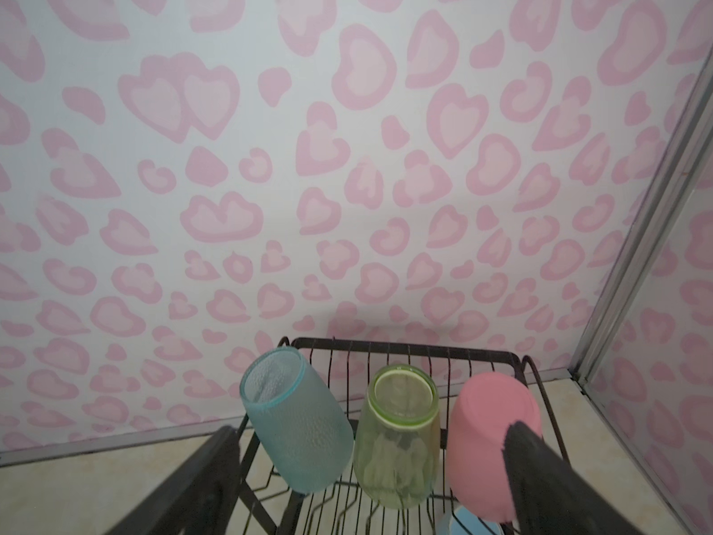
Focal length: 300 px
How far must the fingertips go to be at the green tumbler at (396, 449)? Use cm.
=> 17.4 centimeters
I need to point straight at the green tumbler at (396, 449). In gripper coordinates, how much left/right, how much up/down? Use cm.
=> right 2.2 centimeters; down 14.3 centimeters
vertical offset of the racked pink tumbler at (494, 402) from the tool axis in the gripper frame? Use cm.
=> down 10.5 centimeters
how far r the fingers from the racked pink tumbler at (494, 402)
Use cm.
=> 17.9 centimeters
